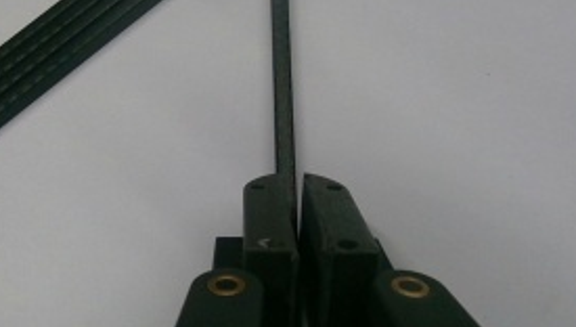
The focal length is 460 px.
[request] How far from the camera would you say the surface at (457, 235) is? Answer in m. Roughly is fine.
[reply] Around 0.12 m
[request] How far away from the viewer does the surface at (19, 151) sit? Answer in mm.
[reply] Around 127 mm
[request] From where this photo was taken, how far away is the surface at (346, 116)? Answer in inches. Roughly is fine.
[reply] Around 5 in
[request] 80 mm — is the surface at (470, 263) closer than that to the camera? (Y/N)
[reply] N
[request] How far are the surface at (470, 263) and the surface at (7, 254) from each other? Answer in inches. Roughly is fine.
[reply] Around 5 in
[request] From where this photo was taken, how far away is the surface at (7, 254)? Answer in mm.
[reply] Around 112 mm
